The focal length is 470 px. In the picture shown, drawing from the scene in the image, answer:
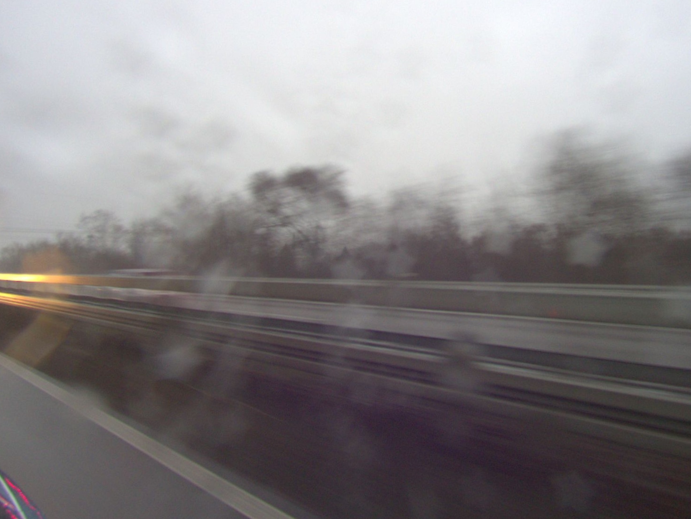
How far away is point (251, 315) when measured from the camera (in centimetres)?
1402

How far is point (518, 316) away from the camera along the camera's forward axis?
10.4ft

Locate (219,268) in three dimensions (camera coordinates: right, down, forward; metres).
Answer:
(-9.88, 0.68, 37.98)

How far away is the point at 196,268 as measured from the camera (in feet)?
131

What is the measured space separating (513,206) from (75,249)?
58.4 meters

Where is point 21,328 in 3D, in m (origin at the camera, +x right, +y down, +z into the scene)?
(-7.68, 1.58, 11.80)

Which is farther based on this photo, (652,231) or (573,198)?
(573,198)

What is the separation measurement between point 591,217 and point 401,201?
11.5 m

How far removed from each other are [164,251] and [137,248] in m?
7.27

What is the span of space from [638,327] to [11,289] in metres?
16.6

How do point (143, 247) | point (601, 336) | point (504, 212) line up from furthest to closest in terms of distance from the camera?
1. point (143, 247)
2. point (504, 212)
3. point (601, 336)

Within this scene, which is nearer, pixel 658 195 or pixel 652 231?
pixel 652 231

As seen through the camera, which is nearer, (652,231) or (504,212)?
(652,231)

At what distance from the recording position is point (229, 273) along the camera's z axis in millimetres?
36225

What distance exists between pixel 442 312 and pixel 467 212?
2031 centimetres

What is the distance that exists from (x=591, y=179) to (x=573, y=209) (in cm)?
162

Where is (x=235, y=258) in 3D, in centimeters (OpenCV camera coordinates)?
(-896, -9, 3940)

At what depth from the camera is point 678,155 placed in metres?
16.9

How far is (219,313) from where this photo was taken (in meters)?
14.5

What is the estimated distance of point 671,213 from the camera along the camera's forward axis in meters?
17.9

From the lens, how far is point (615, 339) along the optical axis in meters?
2.73

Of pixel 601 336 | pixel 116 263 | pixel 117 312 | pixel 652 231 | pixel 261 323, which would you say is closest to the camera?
pixel 601 336

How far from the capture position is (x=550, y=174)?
63.3 feet
